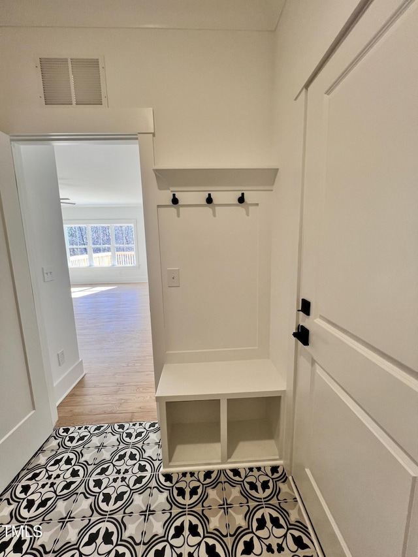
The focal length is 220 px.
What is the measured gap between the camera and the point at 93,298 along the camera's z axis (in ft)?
18.8

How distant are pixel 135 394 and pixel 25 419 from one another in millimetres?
835

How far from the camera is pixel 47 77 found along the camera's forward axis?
4.30 feet

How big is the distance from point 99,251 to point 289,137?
783cm

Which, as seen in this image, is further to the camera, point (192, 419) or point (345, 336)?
point (192, 419)

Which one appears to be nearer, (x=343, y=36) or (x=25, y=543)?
(x=343, y=36)

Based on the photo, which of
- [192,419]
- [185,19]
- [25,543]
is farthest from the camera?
[192,419]

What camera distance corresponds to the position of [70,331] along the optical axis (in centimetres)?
228

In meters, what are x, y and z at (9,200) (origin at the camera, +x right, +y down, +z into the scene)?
(-1.24, -0.49, 1.38)

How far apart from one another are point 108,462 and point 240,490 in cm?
85

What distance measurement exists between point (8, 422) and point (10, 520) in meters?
0.47

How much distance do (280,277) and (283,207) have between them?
416mm

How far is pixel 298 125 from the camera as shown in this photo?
3.47ft

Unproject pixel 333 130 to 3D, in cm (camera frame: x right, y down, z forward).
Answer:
(47, -55, 83)

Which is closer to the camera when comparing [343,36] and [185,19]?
[343,36]

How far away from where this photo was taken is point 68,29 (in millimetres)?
1265

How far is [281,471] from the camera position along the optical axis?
1363 millimetres

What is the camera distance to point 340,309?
837mm

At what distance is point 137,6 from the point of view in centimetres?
118

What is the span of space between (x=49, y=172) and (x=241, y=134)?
177cm

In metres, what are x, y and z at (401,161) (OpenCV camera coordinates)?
(0.50, -0.30, 0.57)

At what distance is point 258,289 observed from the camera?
5.11ft

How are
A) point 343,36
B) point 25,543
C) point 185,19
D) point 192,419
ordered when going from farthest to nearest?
point 192,419
point 185,19
point 25,543
point 343,36
